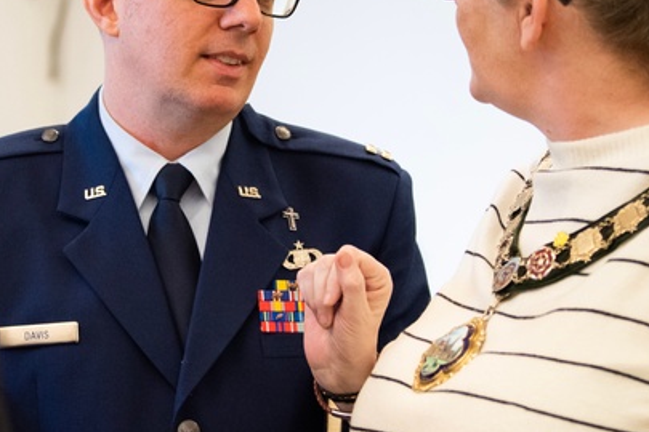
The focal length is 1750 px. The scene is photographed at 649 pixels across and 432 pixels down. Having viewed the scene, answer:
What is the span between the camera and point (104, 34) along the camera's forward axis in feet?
8.47

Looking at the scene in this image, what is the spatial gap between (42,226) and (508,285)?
70 cm

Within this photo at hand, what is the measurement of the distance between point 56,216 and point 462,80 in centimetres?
353

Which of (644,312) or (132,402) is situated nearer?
(644,312)

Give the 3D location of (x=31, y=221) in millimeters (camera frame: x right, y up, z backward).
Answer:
(-405, -8, -2391)

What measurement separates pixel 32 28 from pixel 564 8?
14.5 feet

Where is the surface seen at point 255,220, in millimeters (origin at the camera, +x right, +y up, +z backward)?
(-95, -6, -2414)

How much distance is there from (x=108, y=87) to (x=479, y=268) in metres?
0.64

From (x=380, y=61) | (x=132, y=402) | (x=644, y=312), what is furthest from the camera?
(x=380, y=61)

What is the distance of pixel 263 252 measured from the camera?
2.39m

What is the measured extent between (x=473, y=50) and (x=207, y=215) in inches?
18.6

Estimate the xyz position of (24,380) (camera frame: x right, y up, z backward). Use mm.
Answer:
(-395, -217, -2286)

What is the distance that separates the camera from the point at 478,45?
217 cm

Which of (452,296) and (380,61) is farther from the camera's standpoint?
(380,61)

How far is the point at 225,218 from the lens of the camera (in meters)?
2.39

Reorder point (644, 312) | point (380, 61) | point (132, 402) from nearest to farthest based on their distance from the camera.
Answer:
point (644, 312), point (132, 402), point (380, 61)

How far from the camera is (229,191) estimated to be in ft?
7.94

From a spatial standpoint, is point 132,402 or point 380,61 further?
point 380,61

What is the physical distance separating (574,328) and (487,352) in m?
0.11

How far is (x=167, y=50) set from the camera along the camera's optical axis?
2.41m

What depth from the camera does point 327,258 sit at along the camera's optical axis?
2.14 m

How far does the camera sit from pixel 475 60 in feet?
7.19

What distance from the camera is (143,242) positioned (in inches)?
92.6
